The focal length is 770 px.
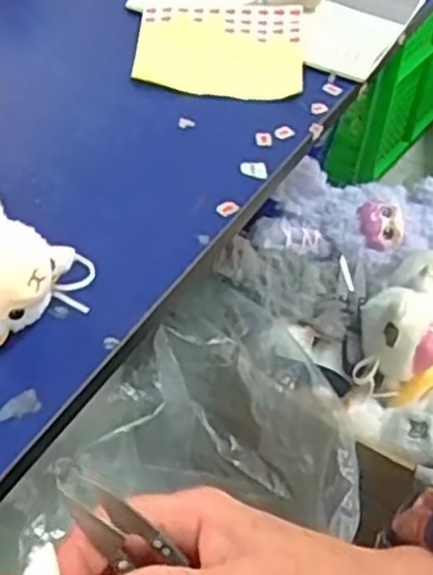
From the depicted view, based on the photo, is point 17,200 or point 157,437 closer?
point 17,200

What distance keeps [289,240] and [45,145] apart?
0.376m

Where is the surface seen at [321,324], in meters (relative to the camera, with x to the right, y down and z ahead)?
(0.101, 0.035, 0.761)

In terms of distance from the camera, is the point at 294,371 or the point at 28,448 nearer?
the point at 28,448

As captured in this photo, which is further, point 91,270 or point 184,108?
point 184,108

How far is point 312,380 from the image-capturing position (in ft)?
2.295

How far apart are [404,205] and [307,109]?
0.350m

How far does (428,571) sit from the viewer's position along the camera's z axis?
30.5 cm

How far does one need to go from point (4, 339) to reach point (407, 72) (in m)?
0.910

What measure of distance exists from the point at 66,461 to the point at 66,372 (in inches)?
12.06

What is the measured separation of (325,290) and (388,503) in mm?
204

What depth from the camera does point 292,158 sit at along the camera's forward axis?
19.13 inches

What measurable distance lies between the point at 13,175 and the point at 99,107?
0.308 ft

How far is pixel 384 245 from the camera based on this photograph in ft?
2.695

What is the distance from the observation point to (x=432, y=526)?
0.320m

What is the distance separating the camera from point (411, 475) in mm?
690

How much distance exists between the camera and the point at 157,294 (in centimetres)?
40.2

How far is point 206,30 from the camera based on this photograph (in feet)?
1.876

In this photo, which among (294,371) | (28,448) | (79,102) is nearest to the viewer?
(28,448)

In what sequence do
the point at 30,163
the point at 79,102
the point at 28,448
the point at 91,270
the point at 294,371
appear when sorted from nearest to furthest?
the point at 28,448, the point at 91,270, the point at 30,163, the point at 79,102, the point at 294,371

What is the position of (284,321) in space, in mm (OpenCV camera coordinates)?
(65, 32, 749)

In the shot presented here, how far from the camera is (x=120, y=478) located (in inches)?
28.11

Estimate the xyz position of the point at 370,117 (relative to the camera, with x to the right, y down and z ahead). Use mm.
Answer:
(227, -253, 1148)
